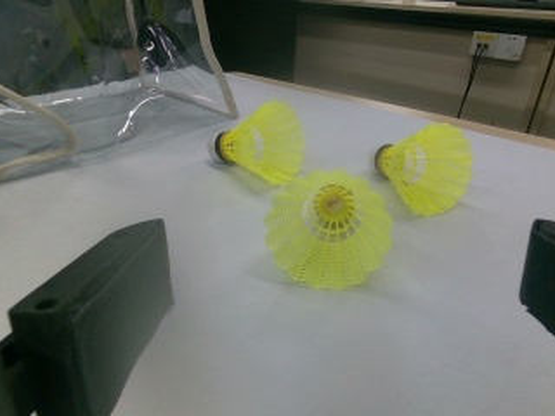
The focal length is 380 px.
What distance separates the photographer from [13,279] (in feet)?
0.708

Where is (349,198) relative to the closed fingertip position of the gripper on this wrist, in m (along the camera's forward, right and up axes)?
(0.120, 0.026, 0.012)

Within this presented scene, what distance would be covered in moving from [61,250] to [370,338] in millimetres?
187

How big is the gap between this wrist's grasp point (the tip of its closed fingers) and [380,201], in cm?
8.2

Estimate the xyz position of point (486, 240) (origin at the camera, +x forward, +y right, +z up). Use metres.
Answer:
(0.233, 0.136, -0.021)

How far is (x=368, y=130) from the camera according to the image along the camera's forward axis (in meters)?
0.407

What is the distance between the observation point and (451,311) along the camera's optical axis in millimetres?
183

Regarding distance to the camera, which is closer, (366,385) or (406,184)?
(366,385)

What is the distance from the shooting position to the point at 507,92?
50.99 inches

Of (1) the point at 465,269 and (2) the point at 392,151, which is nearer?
(1) the point at 465,269

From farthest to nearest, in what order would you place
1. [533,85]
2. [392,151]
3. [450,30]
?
1. [450,30]
2. [533,85]
3. [392,151]

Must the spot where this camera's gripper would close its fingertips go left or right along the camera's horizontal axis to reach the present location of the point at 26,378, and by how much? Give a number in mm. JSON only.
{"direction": "left", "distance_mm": 57}

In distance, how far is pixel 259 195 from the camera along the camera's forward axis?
0.953 feet

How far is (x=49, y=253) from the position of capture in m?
0.235

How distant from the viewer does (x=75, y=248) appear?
0.238 m

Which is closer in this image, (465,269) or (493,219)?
(465,269)

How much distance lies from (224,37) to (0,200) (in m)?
1.033

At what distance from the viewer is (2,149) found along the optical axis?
36.4 cm

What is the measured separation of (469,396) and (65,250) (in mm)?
229

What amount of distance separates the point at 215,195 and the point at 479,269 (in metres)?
0.189

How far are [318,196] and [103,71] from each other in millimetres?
245

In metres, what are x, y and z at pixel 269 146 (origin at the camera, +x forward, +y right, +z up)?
(0.305, -0.006, 0.049)

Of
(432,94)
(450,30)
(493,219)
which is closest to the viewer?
(493,219)

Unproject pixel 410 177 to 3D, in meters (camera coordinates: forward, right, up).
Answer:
(0.293, 0.106, 0.024)

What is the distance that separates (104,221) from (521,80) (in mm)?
1465

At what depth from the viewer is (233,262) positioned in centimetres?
22.3

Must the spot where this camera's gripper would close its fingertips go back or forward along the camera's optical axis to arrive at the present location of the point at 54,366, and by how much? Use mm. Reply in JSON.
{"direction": "back", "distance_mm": 51}
